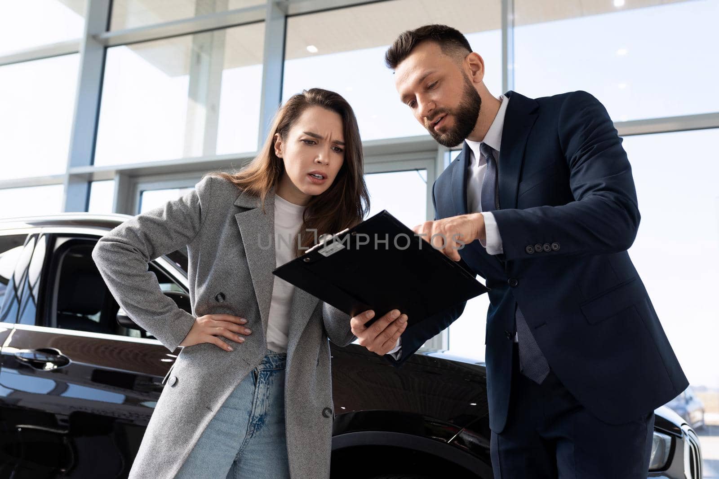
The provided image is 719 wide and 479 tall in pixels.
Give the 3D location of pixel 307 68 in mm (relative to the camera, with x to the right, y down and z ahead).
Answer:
(-460, -1509, 5133)

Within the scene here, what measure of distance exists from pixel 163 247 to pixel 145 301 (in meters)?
0.14

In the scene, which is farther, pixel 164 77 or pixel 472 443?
pixel 164 77

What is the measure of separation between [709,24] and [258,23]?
3655 mm

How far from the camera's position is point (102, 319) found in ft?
7.09

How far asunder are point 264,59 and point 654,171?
318cm

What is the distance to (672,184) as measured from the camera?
385 centimetres

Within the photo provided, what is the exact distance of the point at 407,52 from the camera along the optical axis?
5.35 feet

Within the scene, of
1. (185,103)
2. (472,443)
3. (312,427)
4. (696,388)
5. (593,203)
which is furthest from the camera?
(185,103)

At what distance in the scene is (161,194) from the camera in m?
5.44

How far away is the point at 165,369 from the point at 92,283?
1.95 feet

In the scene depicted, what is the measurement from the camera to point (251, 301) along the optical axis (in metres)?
1.42

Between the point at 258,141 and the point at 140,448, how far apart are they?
11.9ft

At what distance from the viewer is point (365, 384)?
180 centimetres

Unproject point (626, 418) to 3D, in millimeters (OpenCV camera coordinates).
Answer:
(548, 367, 1198)

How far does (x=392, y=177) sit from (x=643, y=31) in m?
2.06

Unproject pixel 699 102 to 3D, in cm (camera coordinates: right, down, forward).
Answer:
(225, -91, 386)

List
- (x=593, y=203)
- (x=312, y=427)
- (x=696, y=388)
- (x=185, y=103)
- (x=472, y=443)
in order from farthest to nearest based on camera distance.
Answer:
1. (x=185, y=103)
2. (x=696, y=388)
3. (x=472, y=443)
4. (x=312, y=427)
5. (x=593, y=203)

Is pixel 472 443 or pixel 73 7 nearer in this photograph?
pixel 472 443

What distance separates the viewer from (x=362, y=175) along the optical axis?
65.9 inches

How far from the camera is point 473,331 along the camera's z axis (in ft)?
13.4

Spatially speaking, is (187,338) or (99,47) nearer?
(187,338)

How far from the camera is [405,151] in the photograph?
4.50 meters
